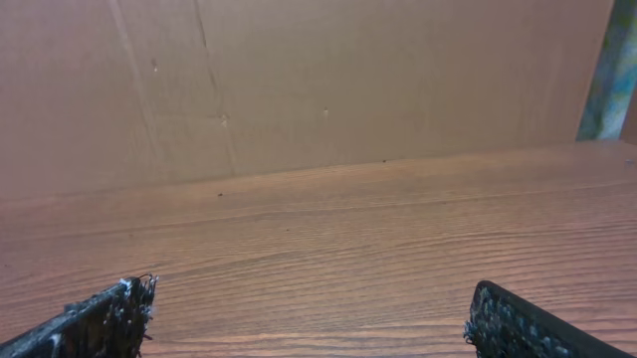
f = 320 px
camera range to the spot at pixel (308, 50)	554 mm
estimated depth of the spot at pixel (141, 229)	505 mm
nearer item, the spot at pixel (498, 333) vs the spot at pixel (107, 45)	The spot at pixel (498, 333)
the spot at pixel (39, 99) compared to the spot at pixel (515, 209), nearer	The spot at pixel (515, 209)
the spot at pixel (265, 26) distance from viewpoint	540 mm
